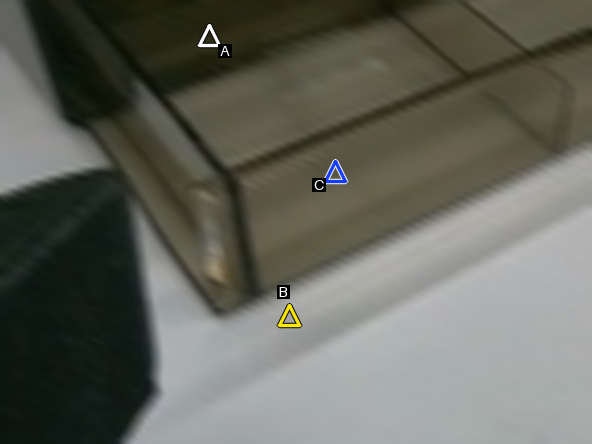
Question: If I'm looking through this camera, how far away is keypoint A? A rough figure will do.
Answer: 0.24 m

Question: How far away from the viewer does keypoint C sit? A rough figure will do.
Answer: 0.16 m

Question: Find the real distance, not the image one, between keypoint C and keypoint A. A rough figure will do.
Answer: 0.09 m

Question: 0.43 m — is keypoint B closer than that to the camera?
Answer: yep

